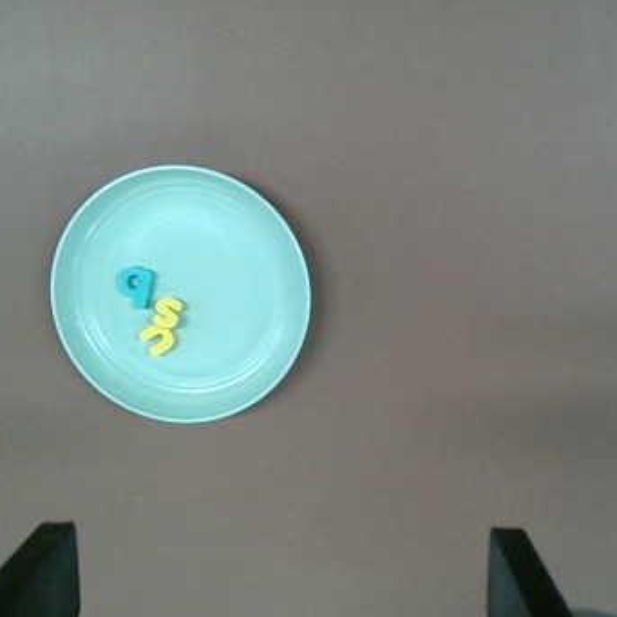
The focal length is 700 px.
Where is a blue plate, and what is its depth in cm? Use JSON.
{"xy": [219, 250], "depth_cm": 54.3}
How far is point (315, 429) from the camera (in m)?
0.573
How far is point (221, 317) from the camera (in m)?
0.553
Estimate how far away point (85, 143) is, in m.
0.538
